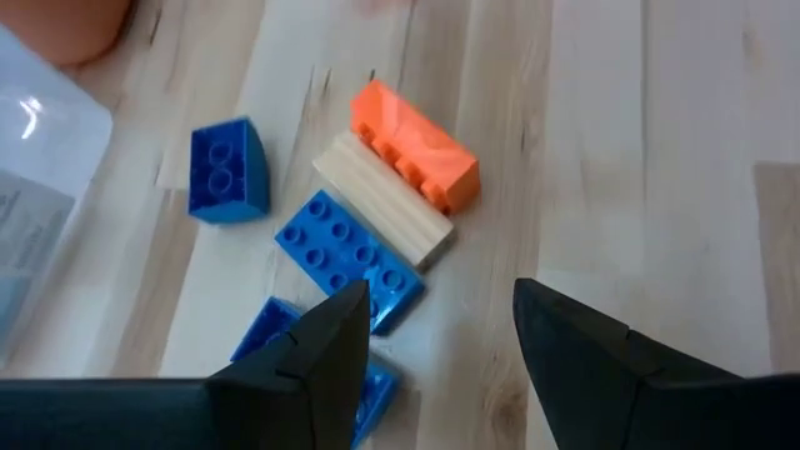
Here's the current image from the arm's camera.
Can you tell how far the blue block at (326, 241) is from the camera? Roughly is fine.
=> 18 cm
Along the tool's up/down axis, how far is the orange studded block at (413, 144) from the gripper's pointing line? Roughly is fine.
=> up: 3 cm
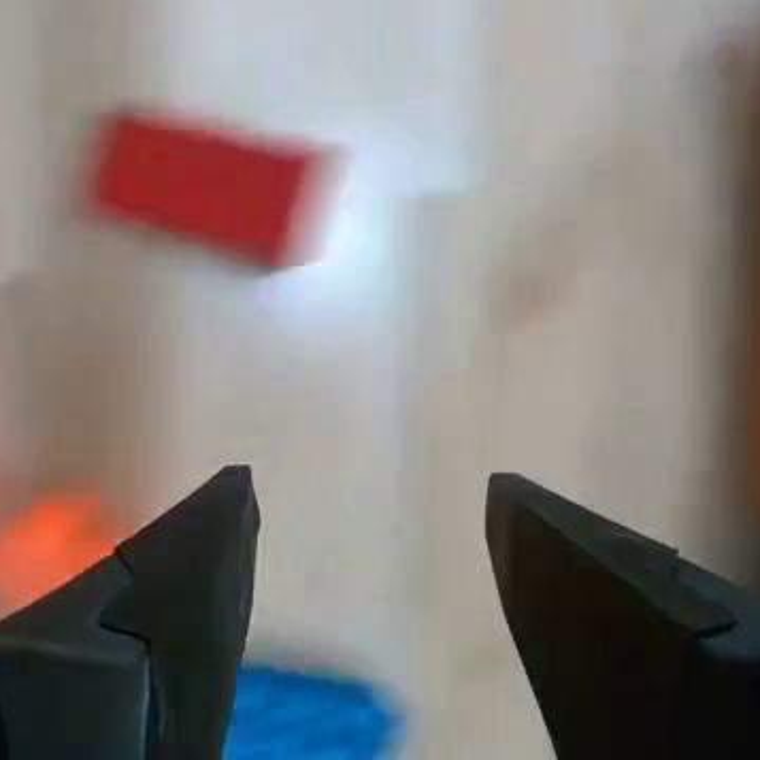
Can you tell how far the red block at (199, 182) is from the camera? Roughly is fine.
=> 18 cm
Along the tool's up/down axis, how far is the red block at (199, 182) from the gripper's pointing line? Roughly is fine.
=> up: 4 cm
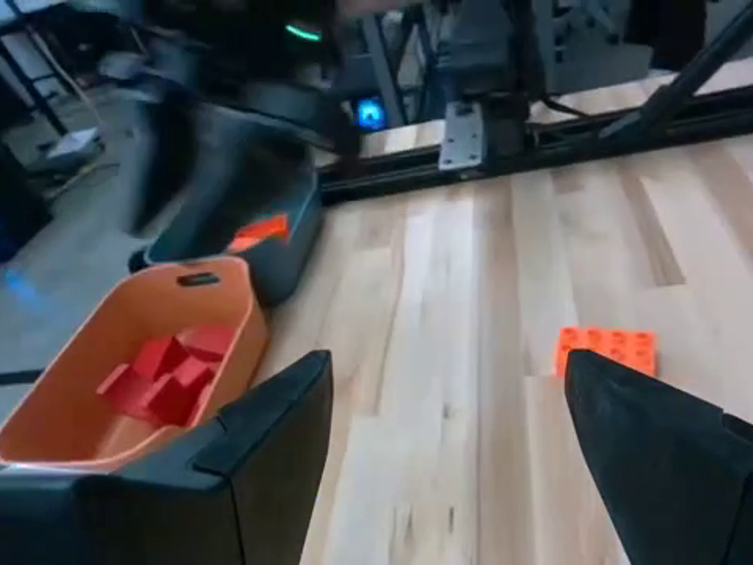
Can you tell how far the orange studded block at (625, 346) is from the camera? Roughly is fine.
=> 35 cm
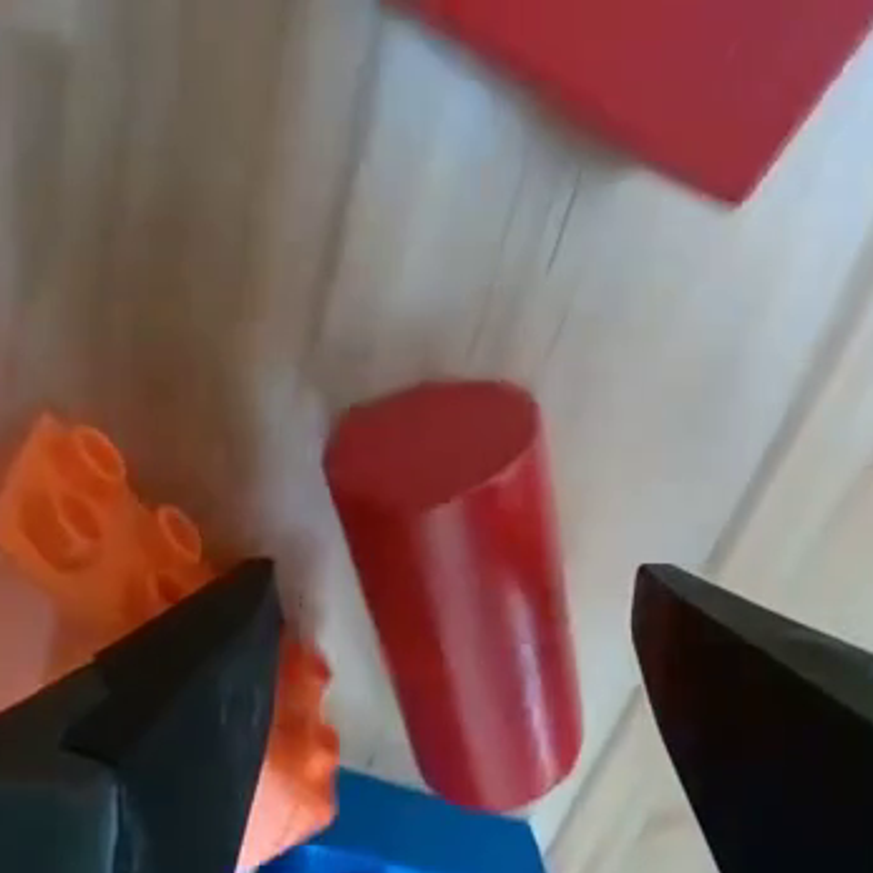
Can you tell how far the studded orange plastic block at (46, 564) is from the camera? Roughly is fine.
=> 9 cm
